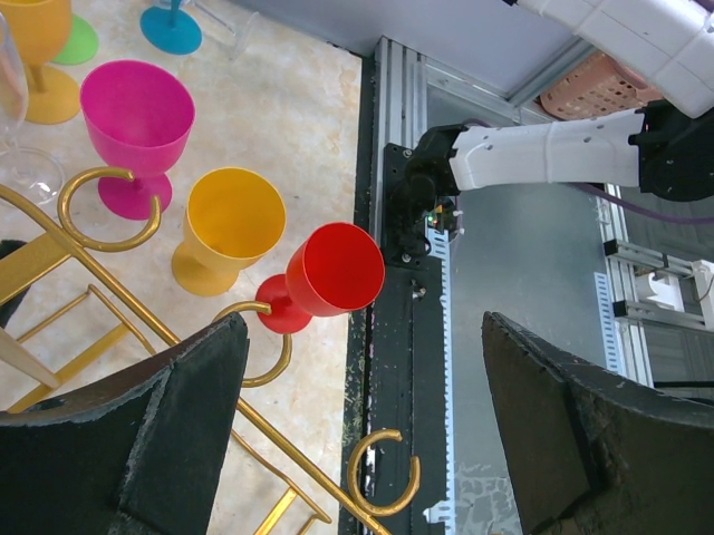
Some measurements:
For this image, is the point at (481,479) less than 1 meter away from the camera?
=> yes
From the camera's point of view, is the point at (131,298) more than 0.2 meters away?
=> no
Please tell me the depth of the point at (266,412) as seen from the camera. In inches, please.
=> 19.3 inches
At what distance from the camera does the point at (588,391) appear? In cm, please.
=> 8.0 centimeters
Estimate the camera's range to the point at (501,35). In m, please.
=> 0.750 meters
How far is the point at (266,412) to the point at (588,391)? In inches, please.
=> 18.0 inches
